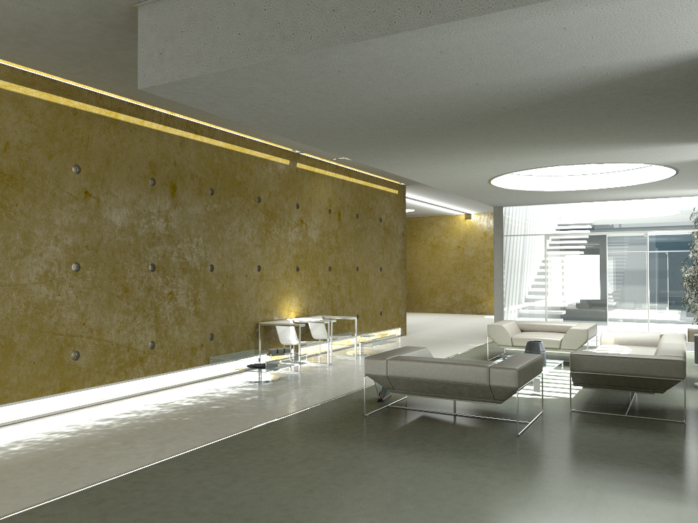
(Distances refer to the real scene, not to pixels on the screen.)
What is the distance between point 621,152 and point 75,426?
245 inches

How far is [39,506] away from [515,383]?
361 centimetres

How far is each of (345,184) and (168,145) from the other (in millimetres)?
4295

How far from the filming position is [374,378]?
5.80 metres

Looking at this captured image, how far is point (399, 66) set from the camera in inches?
151

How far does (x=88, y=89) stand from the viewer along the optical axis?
626 centimetres

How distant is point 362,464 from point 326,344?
5.91m

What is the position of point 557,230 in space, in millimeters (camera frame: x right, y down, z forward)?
(3997, -593, 11564)

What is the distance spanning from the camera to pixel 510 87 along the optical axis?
4.29 metres

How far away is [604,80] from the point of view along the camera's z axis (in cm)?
414

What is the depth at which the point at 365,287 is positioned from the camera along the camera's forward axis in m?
11.6

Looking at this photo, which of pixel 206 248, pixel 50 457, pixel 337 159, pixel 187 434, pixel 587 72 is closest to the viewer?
pixel 587 72

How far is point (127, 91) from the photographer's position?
20.9 feet

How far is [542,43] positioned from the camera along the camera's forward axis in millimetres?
3457

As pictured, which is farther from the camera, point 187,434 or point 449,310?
point 449,310

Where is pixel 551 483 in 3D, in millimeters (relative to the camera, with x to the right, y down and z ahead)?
(1329, 1459, 3975)

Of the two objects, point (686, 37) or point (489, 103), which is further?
point (489, 103)

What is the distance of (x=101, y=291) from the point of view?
6.42 m

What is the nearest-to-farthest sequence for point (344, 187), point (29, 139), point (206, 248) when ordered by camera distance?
1. point (29, 139)
2. point (206, 248)
3. point (344, 187)

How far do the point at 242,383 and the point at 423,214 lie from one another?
13492mm

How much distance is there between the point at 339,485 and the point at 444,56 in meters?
2.80

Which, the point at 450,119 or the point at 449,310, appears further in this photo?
the point at 449,310

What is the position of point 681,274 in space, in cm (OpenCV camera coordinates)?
(874, 33, 1591)
